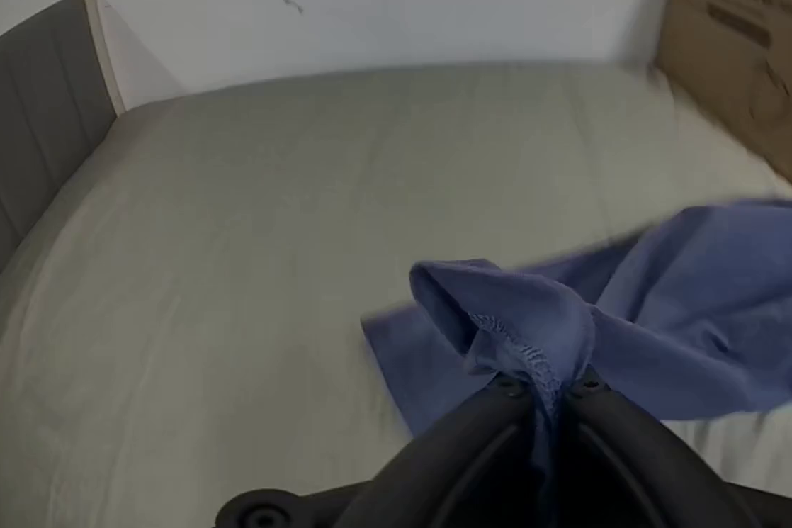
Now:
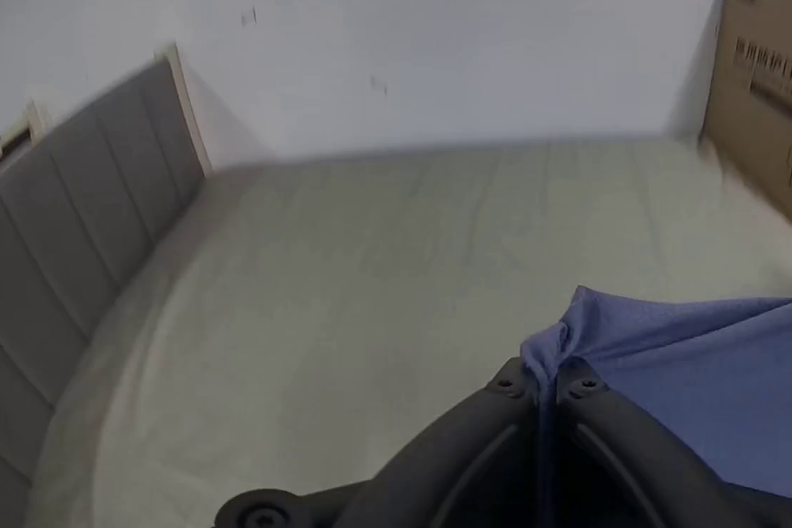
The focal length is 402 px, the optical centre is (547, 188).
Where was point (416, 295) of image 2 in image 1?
[301, 220]
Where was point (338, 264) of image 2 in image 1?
[224, 190]
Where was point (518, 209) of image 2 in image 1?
[434, 129]
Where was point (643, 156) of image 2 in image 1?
[585, 82]
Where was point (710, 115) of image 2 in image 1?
[663, 44]
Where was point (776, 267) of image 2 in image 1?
[735, 205]
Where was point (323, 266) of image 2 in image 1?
[209, 194]
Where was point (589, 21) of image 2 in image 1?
out of view
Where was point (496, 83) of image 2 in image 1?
[423, 0]
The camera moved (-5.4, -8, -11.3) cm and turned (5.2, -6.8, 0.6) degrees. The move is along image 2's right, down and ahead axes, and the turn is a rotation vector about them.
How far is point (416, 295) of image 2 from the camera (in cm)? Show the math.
Match in image 1: (301, 220)
Lens distortion: too large to triangulate
Depth ≈ 59.4 cm
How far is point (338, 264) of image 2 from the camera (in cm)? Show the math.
Match in image 1: (224, 190)
Lens distortion: too large to triangulate
Depth ≈ 64.1 cm
